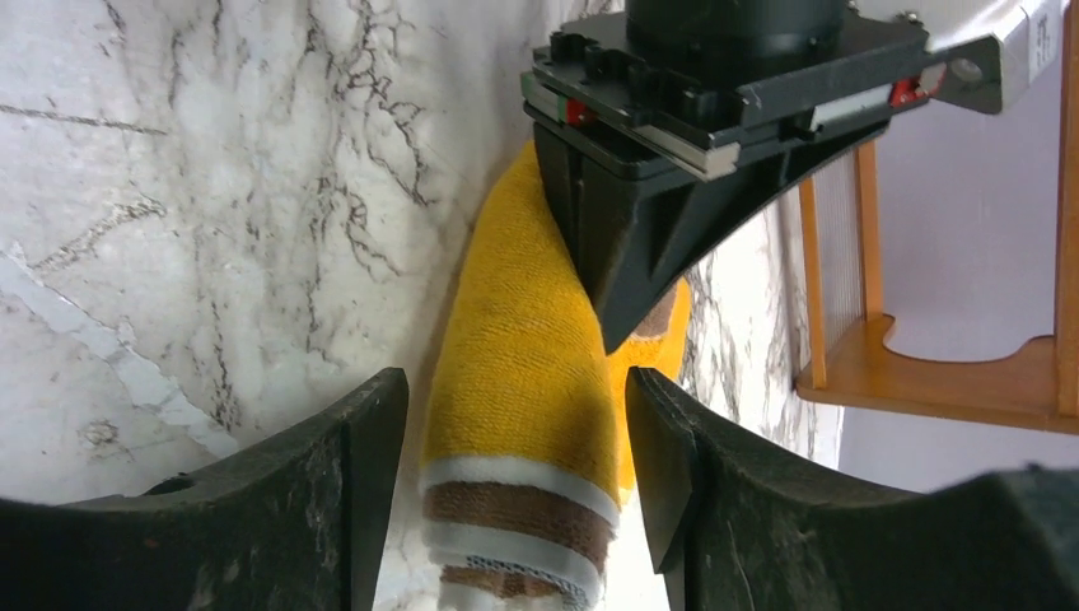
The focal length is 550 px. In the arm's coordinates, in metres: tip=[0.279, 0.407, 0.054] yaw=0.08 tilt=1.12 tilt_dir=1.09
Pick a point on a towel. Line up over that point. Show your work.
Towel: pixel (526, 463)
Where the gripper would land: (518, 377)
Error right in the picture ~ -0.008 m
Error up in the picture ~ -0.020 m
Picture right, in the arm's axes = (cos(yaw), sin(yaw)) = (cos(0.08), sin(0.08)) = (0.997, 0.080)
Picture up, in the arm's axes = (-sin(yaw), cos(yaw)) = (-0.080, 0.997)
Move = error right * picture right + error up * picture up = -0.008 * (0.997, 0.080) + (-0.020) * (-0.080, 0.997) = (-0.006, -0.021) m
Goal = tip + move = (0.279, 0.407) + (-0.006, -0.021) = (0.273, 0.386) m
Length of the move = sqrt((-0.006)**2 + (-0.021)**2) = 0.022 m
Already lined up (within 0.02 m)? 0.022 >= 0.02, so no
